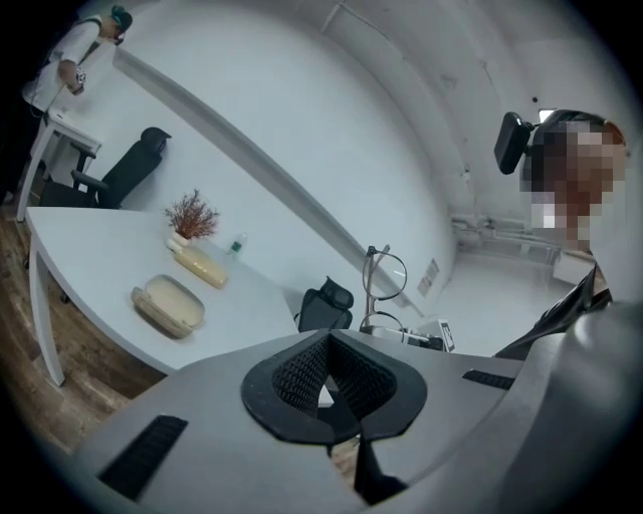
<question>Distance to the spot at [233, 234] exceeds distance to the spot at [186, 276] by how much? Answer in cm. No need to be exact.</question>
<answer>58 cm</answer>
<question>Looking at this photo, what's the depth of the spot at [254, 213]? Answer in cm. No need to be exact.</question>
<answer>107 cm</answer>
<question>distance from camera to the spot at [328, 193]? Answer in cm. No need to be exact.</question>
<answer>114 cm</answer>
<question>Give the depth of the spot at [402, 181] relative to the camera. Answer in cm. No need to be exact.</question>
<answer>146 cm</answer>
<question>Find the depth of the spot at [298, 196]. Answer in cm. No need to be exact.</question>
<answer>119 cm</answer>
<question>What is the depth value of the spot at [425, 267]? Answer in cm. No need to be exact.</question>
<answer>197 cm</answer>
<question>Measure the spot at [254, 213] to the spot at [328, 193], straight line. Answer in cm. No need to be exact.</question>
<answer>58 cm</answer>
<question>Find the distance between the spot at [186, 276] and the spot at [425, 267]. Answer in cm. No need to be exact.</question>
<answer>250 cm</answer>
